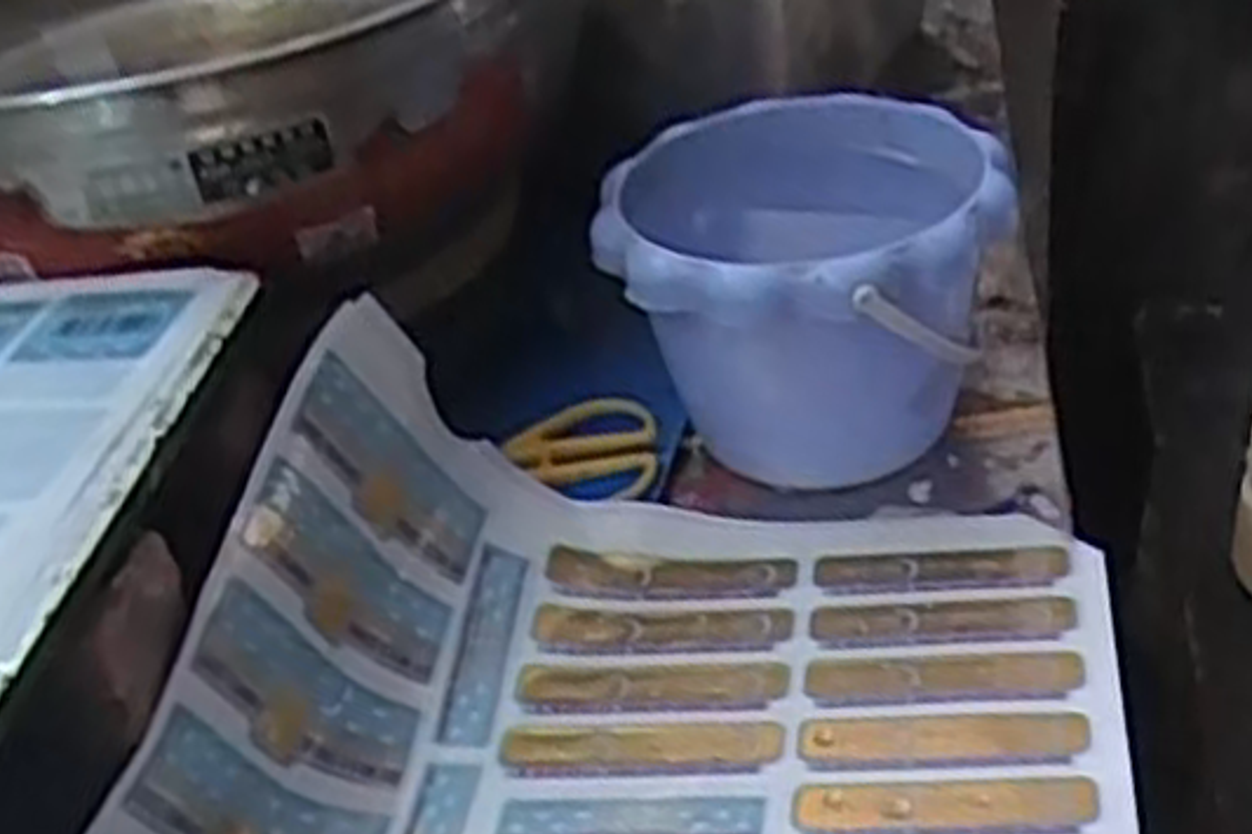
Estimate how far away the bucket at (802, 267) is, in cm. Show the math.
Opposite edges: (590, 226), (1014, 226)
Physical span ≈ 17.2 cm
Span in pixels = 1014 - 590 = 424 px
Focal length ≈ 1600 px
Distance = focal length · physical span / span in pixels = 1600 · 17.2 / 424 = 64.9 cm
